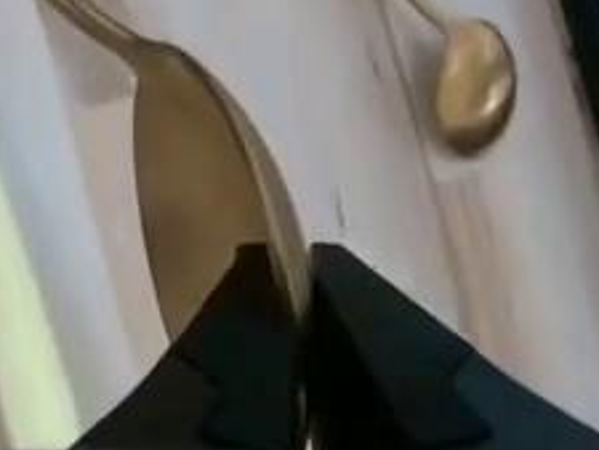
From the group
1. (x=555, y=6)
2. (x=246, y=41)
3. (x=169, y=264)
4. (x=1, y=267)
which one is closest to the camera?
(x=169, y=264)

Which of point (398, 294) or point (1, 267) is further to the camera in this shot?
point (1, 267)

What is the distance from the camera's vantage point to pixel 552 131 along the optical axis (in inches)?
14.32

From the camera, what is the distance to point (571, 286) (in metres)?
0.36

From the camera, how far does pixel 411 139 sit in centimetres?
32.2

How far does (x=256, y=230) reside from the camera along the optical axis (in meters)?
0.10

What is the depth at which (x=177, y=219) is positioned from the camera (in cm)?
11.4

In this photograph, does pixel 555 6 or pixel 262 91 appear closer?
pixel 262 91

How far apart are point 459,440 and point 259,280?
0.114ft

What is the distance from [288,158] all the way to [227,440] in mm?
233

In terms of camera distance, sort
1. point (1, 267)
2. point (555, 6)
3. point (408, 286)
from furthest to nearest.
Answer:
point (555, 6) → point (408, 286) → point (1, 267)

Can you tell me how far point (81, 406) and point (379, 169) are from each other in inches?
5.22

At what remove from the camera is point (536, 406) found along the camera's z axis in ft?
0.23

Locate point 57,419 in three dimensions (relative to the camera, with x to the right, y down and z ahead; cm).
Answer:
(-6.8, 5.4, 24.2)

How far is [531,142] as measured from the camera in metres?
0.36

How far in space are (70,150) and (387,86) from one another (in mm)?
124

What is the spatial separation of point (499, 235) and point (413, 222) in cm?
4.2

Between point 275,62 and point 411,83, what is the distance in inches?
2.33

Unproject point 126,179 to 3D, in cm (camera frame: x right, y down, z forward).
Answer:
(-5.3, -1.4, 25.9)

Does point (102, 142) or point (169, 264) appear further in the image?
point (102, 142)

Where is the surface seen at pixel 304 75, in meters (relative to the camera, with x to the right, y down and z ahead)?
(0.001, -0.052, 0.298)

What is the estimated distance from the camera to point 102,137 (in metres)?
0.26

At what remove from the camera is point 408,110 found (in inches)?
12.71
